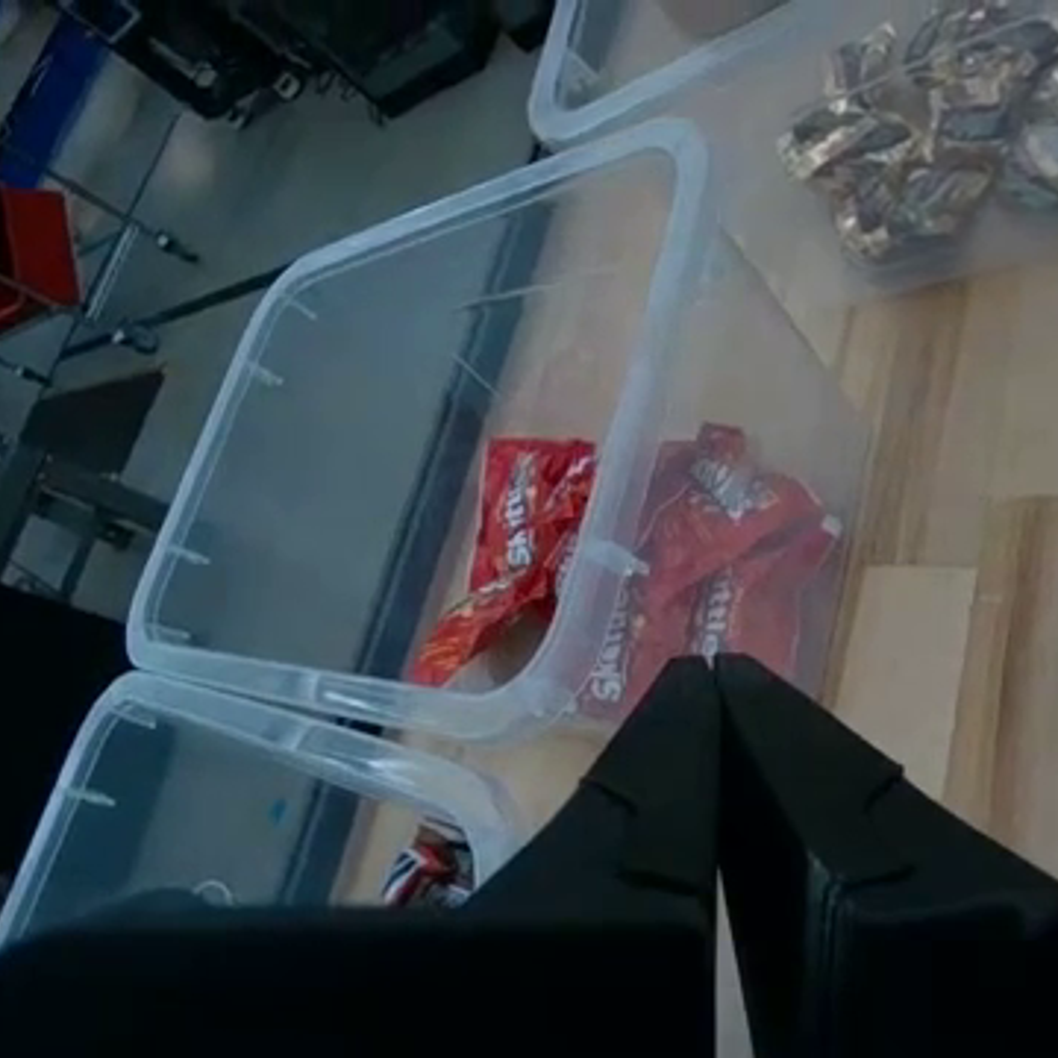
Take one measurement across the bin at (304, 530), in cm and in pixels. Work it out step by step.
True span ≈ 26.7 cm
Edges: (180, 492), (839, 389)
Span in the image = √((839 - 180)² + (492 - 389)²) = 667 px
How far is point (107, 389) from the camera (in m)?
3.625
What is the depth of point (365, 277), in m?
0.411
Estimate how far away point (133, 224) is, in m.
3.705
